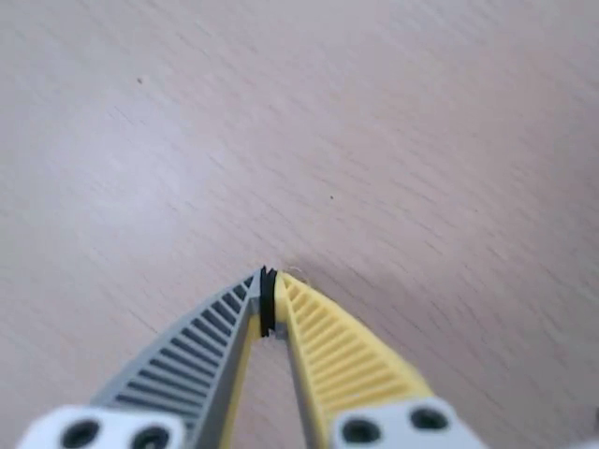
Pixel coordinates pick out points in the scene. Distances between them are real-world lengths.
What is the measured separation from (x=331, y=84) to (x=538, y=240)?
0.242ft

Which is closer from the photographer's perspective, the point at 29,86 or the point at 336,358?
the point at 336,358

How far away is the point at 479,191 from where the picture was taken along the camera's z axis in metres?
0.12

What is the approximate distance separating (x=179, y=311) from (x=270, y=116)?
68 millimetres

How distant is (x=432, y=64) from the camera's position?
0.389 feet

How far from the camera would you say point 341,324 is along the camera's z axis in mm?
101

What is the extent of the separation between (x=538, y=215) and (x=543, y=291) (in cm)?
2.2

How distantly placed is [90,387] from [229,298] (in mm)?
69

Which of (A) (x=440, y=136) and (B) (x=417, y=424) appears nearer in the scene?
(B) (x=417, y=424)

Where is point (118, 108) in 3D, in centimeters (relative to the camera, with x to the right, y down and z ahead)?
(-5.2, -3.4, 13.0)

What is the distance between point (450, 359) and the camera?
128 mm

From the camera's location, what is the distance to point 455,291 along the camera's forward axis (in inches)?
4.95

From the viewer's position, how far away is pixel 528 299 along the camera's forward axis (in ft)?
0.41

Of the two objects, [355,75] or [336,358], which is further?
[355,75]

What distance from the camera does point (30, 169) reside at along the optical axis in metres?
0.14

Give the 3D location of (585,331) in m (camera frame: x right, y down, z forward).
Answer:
(0.085, 0.032, 0.123)

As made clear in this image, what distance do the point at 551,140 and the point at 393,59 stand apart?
49 mm

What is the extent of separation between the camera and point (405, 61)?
0.392 feet

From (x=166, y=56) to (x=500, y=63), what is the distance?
9.5cm

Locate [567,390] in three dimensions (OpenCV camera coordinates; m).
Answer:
(0.082, 0.051, 0.125)

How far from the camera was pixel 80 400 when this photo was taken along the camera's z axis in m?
0.14
